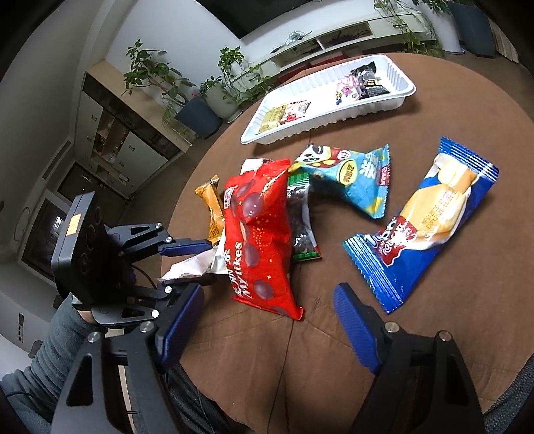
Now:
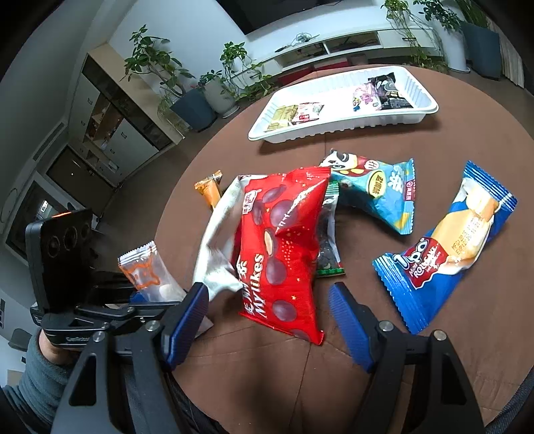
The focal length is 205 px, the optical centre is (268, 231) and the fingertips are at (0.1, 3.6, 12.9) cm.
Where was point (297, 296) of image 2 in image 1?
[271, 275]
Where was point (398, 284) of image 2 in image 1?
[369, 263]
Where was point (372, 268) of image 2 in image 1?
[343, 249]
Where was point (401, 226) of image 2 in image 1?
[374, 210]
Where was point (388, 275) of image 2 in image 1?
[359, 254]
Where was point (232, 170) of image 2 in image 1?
[228, 173]
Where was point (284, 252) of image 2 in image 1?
[255, 237]
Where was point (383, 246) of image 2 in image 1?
[357, 229]
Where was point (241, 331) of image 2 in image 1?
[235, 315]
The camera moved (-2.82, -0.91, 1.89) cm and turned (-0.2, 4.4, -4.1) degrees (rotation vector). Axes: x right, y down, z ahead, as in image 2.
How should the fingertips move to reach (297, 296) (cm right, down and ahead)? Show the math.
In image 1: (271, 275)
Lens distortion: small
Without the rotation = (271, 275) rotated by (0.2, -4.4, 4.1) degrees = (252, 274)
Shift in x = 252 - 297 = -45 px
Pixels from centre = 252 - 268 = -16 px
Depth = (focal length × move right - pixels from centre × move ahead) / shift = (205 × (-2.82) - (-16) × 1.89) / (-45) = (-578.1 - (-30.24)) / (-45) = -547.86 / (-45) = 12.2 cm
Right of the camera ≈ 1.8 cm
Down from the camera ≈ 4.0 cm
Offset = (right, down, depth) - fingertips = (1.8, 4.0, 12.2) - (0.1, 3.6, 12.9) = (1.7, 0.4, -0.7) cm
If I closed now, would that point be between the fingertips? yes
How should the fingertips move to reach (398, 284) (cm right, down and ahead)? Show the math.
In image 1: (369, 263)
Lens distortion: too large to triangulate
Depth ≈ 11.1 cm
Right of the camera ≈ 8.5 cm
Down from the camera ≈ 3.5 cm
Offset = (right, down, depth) - fingertips = (8.5, 3.5, 11.1) - (0.1, 3.6, 12.9) = (8.4, -0.1, -1.8) cm
If I closed now, would that point be between the fingertips? no
